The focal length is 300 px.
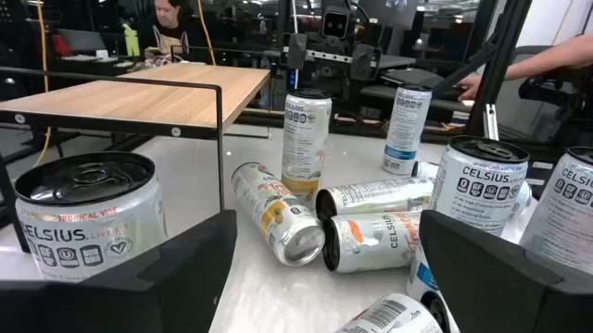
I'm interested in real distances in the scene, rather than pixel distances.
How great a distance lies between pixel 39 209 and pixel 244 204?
260 mm

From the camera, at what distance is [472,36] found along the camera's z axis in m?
3.056

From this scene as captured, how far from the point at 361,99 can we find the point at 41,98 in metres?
0.895

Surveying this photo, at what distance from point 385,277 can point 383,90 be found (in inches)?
32.14

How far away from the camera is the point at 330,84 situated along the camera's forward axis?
26.59 inches

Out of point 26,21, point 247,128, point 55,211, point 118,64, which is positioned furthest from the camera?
point 118,64

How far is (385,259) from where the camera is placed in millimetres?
297

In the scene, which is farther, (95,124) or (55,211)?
(95,124)

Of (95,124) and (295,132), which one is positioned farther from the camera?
(295,132)

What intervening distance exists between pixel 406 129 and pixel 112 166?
462 millimetres

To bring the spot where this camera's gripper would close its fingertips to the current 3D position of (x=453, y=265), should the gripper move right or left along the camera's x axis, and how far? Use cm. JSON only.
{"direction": "right", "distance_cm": 3.4}

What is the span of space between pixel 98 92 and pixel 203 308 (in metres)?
0.339

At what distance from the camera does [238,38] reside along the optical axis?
2.983 m

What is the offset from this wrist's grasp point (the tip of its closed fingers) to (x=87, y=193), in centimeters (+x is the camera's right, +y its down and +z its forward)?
(-10.4, -0.8, 2.2)

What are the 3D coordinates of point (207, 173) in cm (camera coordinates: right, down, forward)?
(-15.2, 0.7, 49.3)

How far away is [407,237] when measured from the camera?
0.979 ft

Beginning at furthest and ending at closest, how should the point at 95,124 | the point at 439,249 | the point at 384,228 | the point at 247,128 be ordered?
the point at 247,128 → the point at 384,228 → the point at 95,124 → the point at 439,249

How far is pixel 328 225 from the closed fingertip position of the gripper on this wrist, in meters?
0.208

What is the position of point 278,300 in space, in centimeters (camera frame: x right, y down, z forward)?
(-1.9, 12.1, 27.7)

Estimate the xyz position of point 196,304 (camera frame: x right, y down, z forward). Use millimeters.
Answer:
(-26, 35, 77)

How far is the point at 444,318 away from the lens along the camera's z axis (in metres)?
0.218

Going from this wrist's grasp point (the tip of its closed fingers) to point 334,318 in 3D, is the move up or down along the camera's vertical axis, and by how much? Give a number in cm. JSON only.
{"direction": "down", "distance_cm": 11.4}

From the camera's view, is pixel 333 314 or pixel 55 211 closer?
pixel 55 211

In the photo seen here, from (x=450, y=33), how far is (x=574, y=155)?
11.282ft

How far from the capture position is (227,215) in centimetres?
9.9

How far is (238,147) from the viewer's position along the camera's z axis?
604 millimetres

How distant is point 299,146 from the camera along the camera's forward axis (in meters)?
0.377
